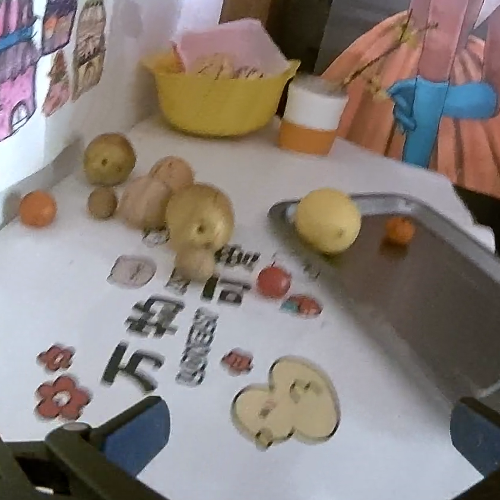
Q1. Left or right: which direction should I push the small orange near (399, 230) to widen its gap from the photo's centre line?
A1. right

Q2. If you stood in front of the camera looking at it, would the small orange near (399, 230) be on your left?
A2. yes

